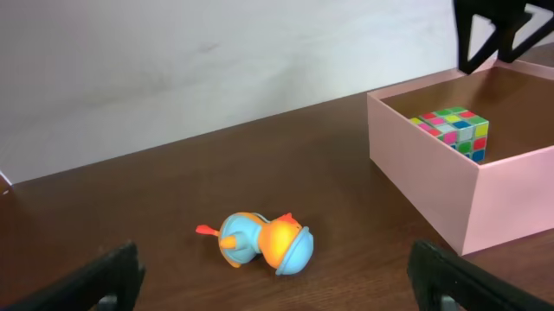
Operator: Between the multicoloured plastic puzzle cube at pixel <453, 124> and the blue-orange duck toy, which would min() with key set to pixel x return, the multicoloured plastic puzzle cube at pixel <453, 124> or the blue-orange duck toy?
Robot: The blue-orange duck toy.
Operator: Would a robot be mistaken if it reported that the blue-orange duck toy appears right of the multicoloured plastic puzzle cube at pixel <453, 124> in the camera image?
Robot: Yes.
